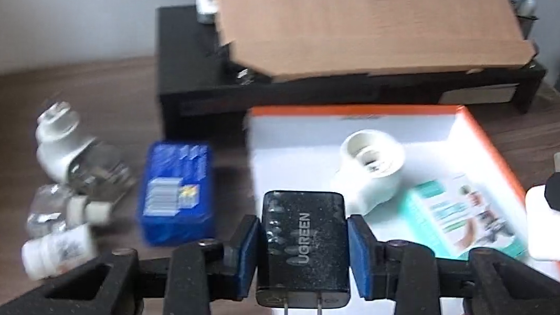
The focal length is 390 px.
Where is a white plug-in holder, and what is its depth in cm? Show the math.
Location: (367, 179)
Edges: (340, 167), (399, 182)
Size in pixels = sqrt((399 - 340)**2 + (182 - 167)**2) = 61 px
Actual size ~ 5.0 cm
Distance = focal length * actual size / size in pixels = 390 * 5.0 / 61 = 32.0 cm
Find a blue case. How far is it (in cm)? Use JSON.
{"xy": [175, 198], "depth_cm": 29.0}
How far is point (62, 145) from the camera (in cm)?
29.3
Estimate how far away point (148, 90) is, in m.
0.446
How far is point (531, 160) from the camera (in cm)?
43.3
